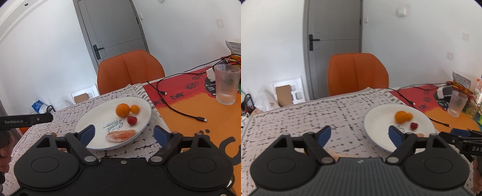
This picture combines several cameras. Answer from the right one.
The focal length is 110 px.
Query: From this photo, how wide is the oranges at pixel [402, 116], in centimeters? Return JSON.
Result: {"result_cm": 3.7}
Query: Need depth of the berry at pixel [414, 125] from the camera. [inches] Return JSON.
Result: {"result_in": 11.9}
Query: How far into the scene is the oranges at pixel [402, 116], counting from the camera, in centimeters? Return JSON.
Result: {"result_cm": 31.8}
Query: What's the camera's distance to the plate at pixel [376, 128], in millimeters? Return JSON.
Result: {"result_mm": 311}
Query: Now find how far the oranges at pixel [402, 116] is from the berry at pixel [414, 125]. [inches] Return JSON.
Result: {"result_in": 1.8}
